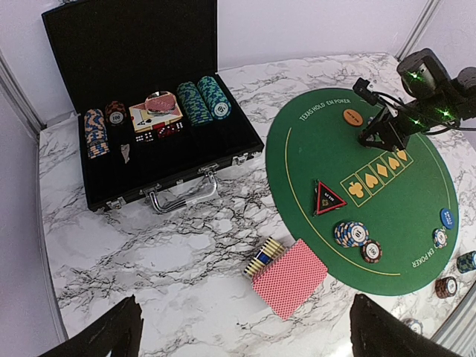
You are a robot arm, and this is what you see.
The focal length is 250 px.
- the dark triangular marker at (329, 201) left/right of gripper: Right
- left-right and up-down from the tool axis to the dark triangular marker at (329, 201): Right: 14 cm, down: 11 cm
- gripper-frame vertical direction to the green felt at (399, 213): Down
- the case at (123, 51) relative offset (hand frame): Left: 21 cm, up: 14 cm, forward: 35 cm
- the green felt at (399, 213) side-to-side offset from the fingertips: Right: 30 cm
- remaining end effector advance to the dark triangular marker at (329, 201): 29 cm
